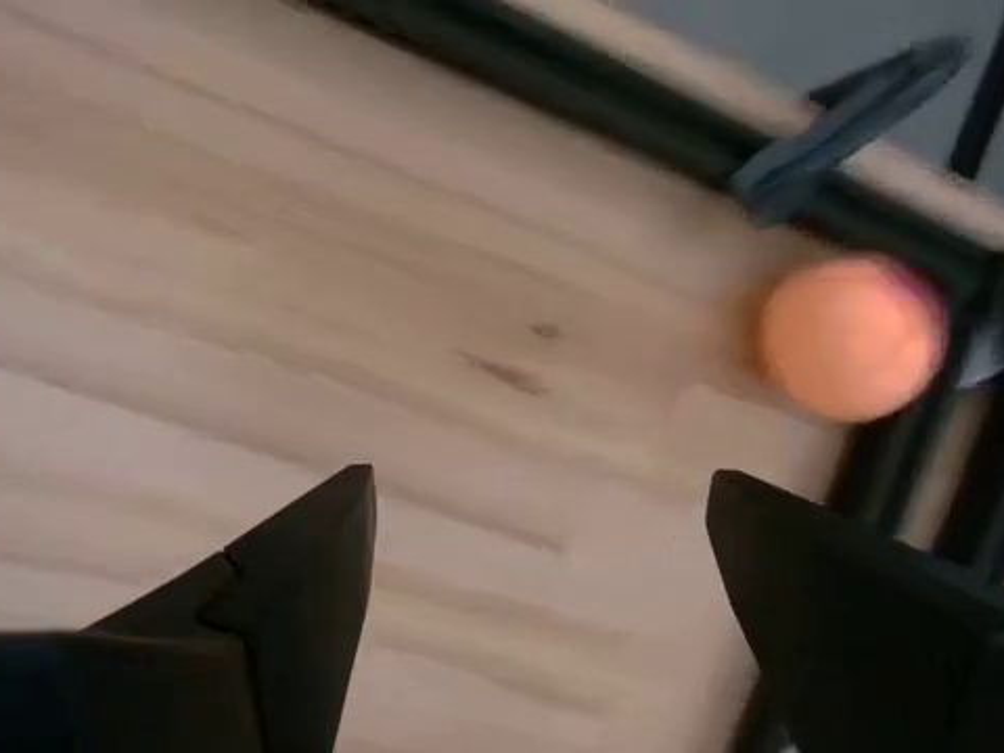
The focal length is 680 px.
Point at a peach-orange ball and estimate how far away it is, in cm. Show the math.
Location: (854, 314)
Endpoints: (852, 258), (852, 421)
Apparent span = 421 - 258 = 163 px
Physical span ~ 5.2 cm
Depth = focal length * physical span / apparent span = 680 * 5.2 / 163 = 21.7 cm
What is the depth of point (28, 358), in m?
0.20
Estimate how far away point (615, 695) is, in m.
0.25
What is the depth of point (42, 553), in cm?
20.9
